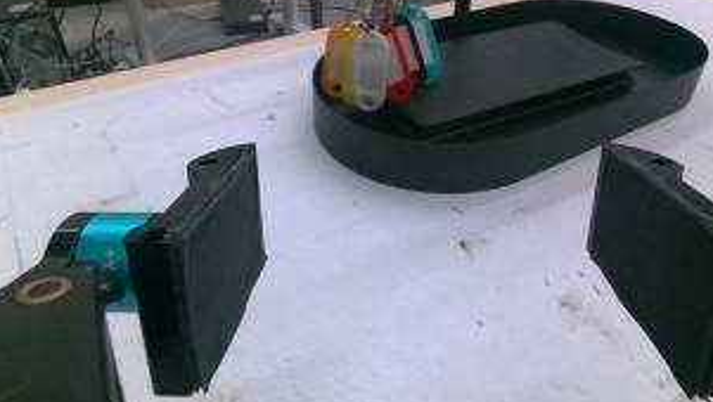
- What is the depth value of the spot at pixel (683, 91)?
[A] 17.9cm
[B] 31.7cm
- [B]
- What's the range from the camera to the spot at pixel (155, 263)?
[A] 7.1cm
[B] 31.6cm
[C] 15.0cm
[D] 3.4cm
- [A]
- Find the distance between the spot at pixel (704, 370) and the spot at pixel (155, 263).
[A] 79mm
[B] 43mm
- [A]
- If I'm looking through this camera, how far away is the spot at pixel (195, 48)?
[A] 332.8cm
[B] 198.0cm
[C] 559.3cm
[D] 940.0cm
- [B]
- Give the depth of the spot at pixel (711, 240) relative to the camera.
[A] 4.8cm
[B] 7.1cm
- [B]
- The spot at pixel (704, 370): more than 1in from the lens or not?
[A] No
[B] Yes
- [B]
